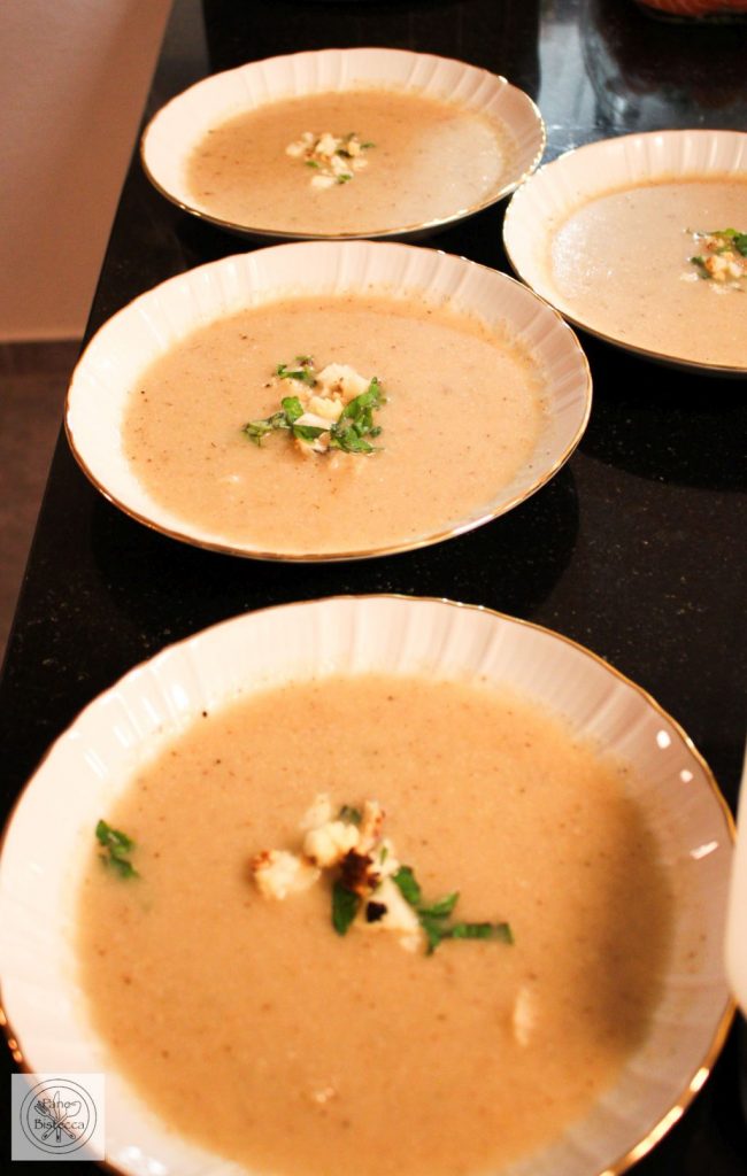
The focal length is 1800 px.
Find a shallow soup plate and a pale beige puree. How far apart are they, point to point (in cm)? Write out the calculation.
Shallow soup plate: at (335, 284), depth: about 87.7 cm
Pale beige puree: at (336, 496), depth: about 75.5 cm
Difference in the image plane: about 11.0 cm
Depth difference = 87.7 - 75.5 = 12.2 cm
Distance = sqrt(difference in the image plane^2 + depth difference^2) = sqrt(11.0^2 + 12.2^2) = 16.4 cm
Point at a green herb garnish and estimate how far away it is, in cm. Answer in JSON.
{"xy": [336, 432], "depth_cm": 78.0}
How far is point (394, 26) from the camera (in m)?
1.14
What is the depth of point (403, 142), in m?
1.01
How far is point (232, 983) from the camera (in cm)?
60.2
